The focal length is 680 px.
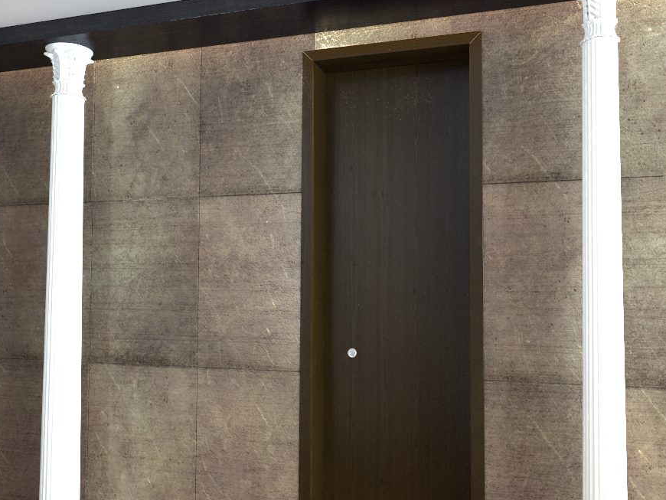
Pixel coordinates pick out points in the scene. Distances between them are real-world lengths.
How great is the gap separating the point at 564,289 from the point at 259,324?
164 centimetres

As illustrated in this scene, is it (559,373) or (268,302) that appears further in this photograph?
(268,302)

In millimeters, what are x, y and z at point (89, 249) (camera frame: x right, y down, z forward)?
(-1531, -5, 4214)

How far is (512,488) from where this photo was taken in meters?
3.39

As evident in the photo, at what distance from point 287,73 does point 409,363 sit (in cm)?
179

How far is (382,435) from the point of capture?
3837mm

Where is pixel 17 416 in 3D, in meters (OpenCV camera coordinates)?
(-2.03, 1.08, 4.29)

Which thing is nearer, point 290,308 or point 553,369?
point 553,369

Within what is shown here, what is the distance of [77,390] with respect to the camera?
3.93 meters

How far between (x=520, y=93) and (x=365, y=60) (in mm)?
881

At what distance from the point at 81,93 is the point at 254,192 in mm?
1235

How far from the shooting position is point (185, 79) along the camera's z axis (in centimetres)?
409

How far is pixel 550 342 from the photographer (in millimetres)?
3388

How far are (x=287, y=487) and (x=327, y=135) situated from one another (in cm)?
203

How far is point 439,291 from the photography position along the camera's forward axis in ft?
12.5

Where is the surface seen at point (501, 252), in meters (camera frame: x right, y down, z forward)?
(0.85, 0.01, 3.49)

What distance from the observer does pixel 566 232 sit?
340 centimetres

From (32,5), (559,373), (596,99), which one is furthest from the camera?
(32,5)

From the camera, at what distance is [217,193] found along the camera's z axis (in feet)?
13.0

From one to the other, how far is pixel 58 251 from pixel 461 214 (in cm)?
232

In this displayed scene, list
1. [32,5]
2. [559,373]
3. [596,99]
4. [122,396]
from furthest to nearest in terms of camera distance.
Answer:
1. [122,396]
2. [32,5]
3. [559,373]
4. [596,99]

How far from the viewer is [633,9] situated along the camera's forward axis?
338cm

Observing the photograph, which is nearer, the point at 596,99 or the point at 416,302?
the point at 596,99
